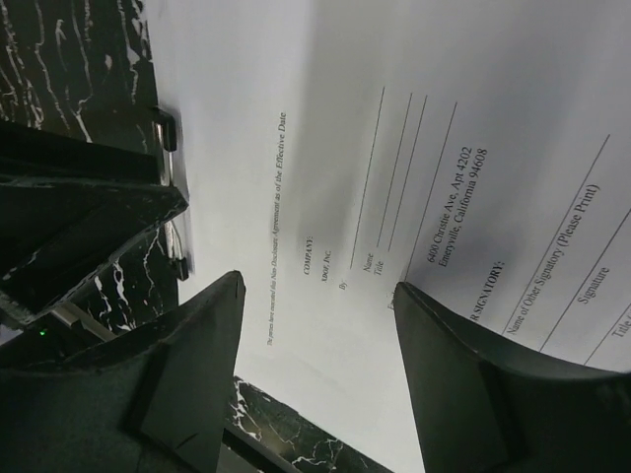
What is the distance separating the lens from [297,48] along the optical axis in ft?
0.44

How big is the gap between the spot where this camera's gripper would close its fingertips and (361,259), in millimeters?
24

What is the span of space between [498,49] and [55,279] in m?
0.18

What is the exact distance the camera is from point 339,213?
0.15m

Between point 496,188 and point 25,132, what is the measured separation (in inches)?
7.43

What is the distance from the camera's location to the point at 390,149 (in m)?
0.13

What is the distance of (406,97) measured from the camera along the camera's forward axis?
0.398ft

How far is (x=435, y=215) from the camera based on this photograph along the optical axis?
0.13 meters

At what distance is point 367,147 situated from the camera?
136 millimetres

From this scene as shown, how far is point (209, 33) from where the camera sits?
151mm

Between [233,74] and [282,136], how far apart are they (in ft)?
0.10

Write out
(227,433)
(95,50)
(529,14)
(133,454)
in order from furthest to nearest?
1. (227,433)
2. (95,50)
3. (529,14)
4. (133,454)

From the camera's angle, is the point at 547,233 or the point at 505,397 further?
the point at 547,233

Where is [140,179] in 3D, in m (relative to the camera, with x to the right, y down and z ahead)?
(-0.090, -0.031, 0.192)

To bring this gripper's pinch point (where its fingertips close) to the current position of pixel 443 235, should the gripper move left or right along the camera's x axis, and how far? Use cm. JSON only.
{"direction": "right", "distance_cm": 4.5}

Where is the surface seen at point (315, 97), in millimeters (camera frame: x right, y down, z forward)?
(-1, -51, 138)

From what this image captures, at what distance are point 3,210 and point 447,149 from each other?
0.528 feet

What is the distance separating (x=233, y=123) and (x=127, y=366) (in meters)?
0.12

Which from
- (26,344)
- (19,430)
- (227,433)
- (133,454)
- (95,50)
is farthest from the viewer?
(26,344)

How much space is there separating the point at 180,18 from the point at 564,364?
0.574 feet

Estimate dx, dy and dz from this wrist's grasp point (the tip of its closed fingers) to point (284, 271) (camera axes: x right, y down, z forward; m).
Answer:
(-0.015, -0.005, 0.037)

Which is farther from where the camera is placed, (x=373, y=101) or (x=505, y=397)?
(x=373, y=101)

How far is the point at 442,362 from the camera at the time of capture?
0.302ft

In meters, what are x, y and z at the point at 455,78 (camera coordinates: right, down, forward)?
(0.039, -0.047, 0.112)

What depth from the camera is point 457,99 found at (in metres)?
0.11

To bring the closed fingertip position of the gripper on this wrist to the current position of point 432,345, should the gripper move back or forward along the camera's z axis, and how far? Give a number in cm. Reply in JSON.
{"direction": "back", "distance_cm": 5.0}

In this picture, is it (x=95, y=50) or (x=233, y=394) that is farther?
(x=233, y=394)
